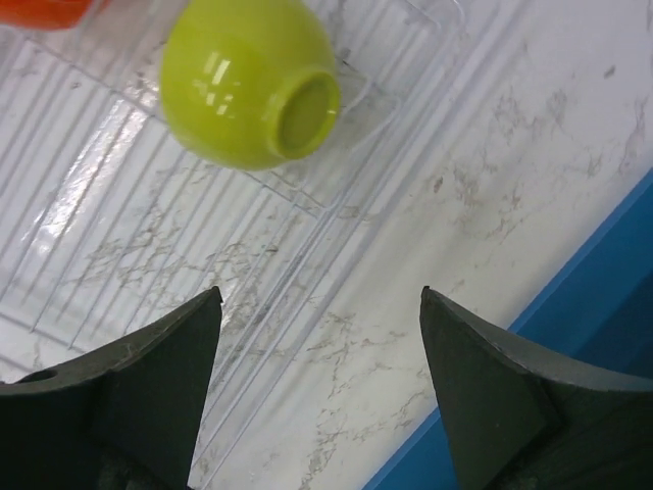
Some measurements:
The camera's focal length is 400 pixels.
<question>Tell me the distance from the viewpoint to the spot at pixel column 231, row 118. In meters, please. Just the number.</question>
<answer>0.201</answer>
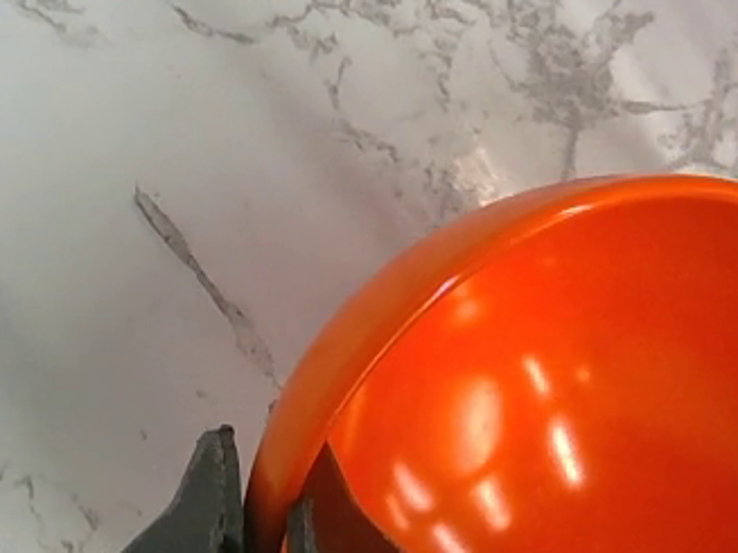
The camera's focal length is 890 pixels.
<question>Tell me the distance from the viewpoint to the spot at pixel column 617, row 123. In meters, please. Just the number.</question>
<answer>0.207</answer>
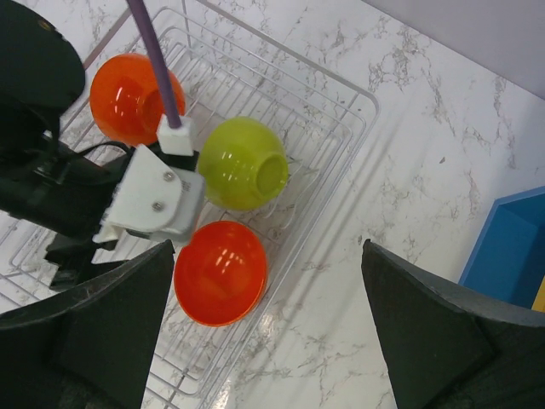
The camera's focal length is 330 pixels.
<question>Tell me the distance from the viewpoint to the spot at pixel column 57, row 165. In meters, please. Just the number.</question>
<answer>0.214</answer>
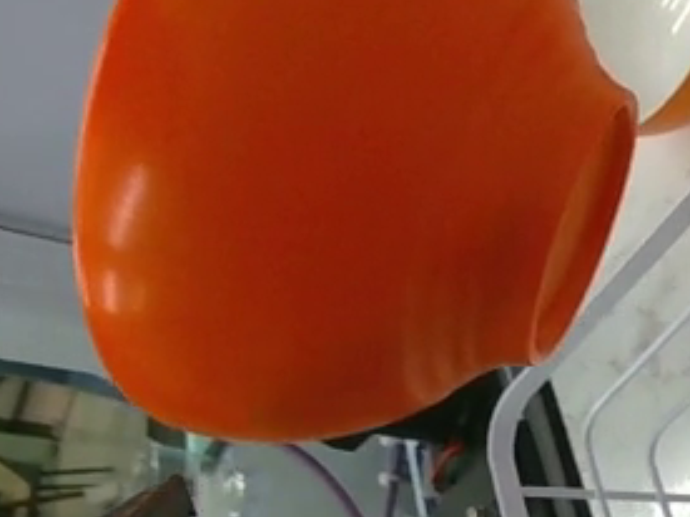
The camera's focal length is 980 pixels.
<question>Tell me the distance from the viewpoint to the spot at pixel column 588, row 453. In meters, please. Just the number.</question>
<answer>0.483</answer>
